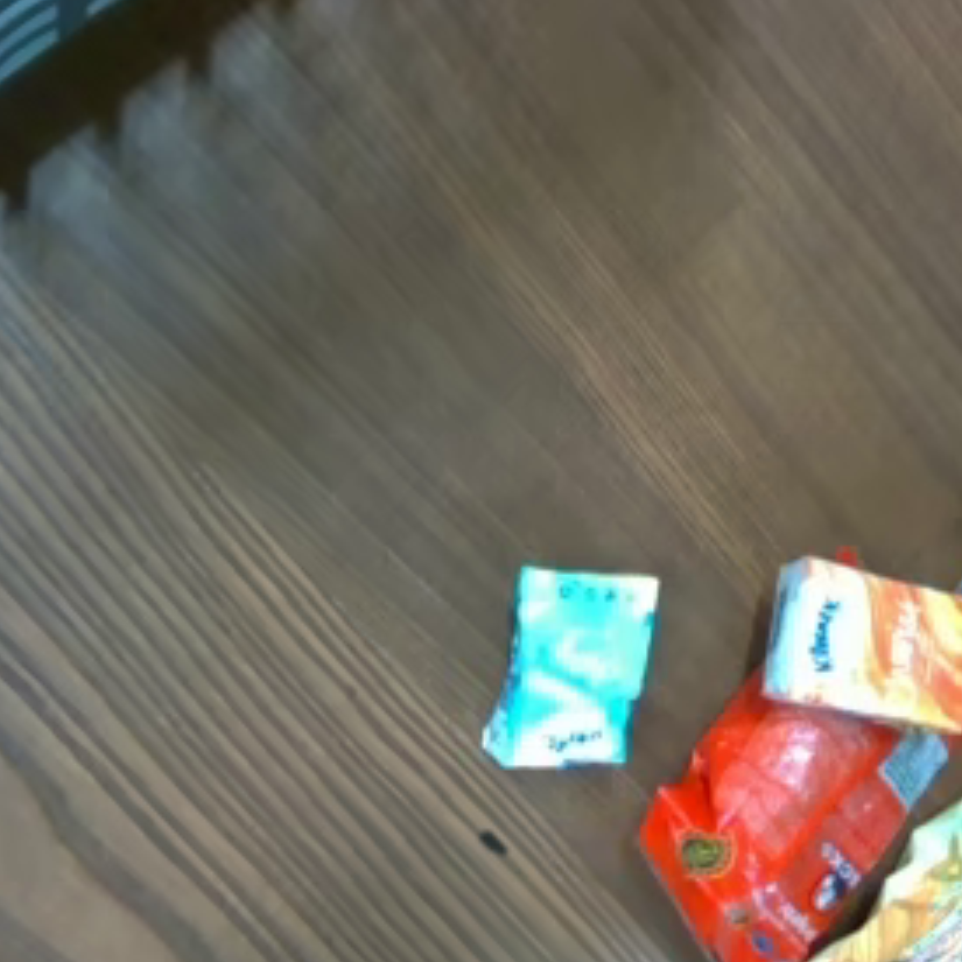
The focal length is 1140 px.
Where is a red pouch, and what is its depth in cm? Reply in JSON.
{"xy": [771, 827], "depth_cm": 43.0}
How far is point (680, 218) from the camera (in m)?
0.428
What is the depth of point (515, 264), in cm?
40.9
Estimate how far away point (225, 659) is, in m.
0.393
